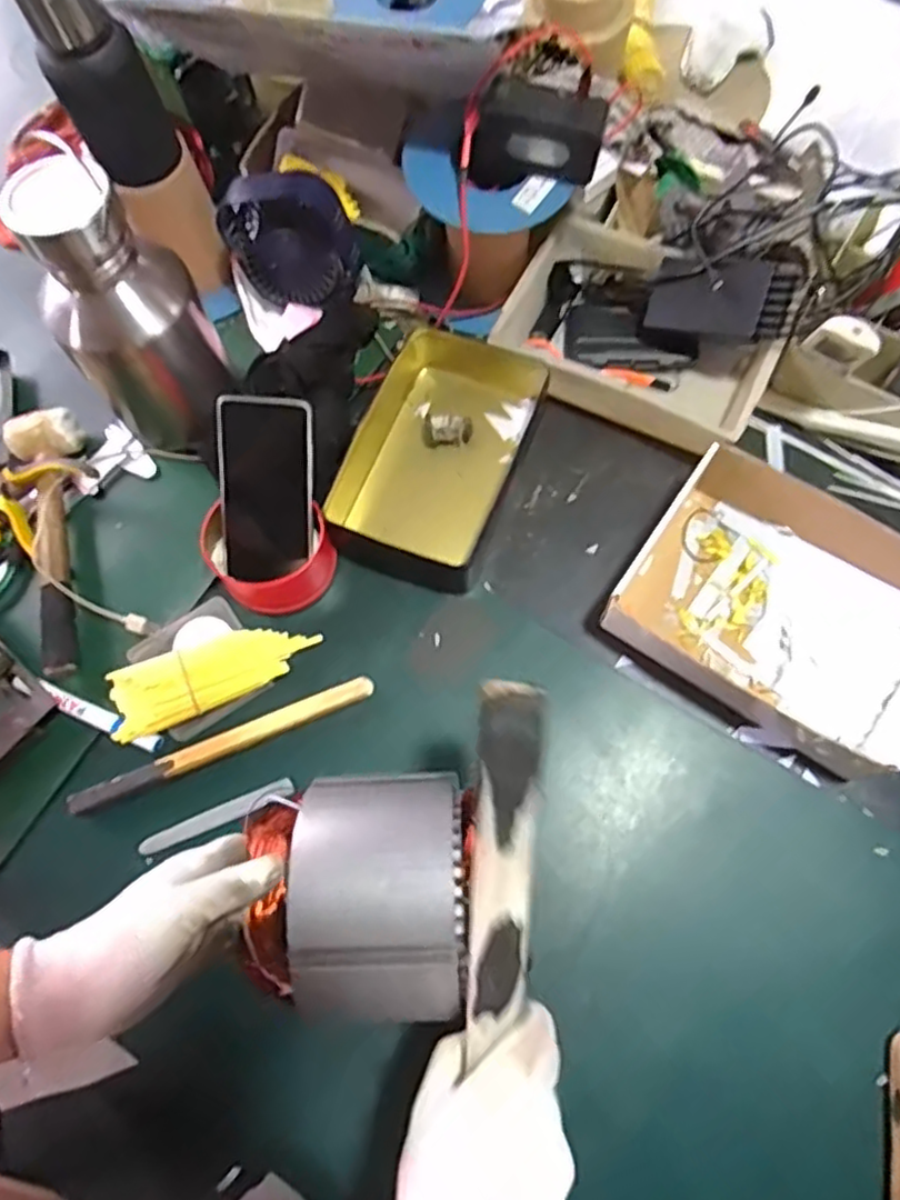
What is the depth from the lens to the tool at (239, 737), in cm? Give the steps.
Opposite edges: (67, 810), (373, 684)
Real size across the view ≈ 27.9 cm
Size in the image = √((373 - 67)² + (810 - 684)²) = 331 px
Focal length ≈ 730 px
Depth = focal length × real size / size in the image = 730 × 27.9 / 331 = 61.5 cm
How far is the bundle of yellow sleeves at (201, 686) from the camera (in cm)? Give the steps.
Opposite edges: (117, 709), (322, 637)
Real size across the view ≈ 18.3 cm
Size in the image = √((322 - 117)² + (709 - 637)²) = 217 px
Depth = focal length × real size / size in the image = 730 × 18.3 / 217 = 61.6 cm
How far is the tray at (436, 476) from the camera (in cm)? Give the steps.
Opposite edges: (477, 340), (384, 573)
Real size across the view ≈ 23.5 cm
Size in the image = √((477 - 384)² + (573 - 340)²) = 251 px
Depth = focal length × real size / size in the image = 730 × 23.5 / 251 = 68.3 cm
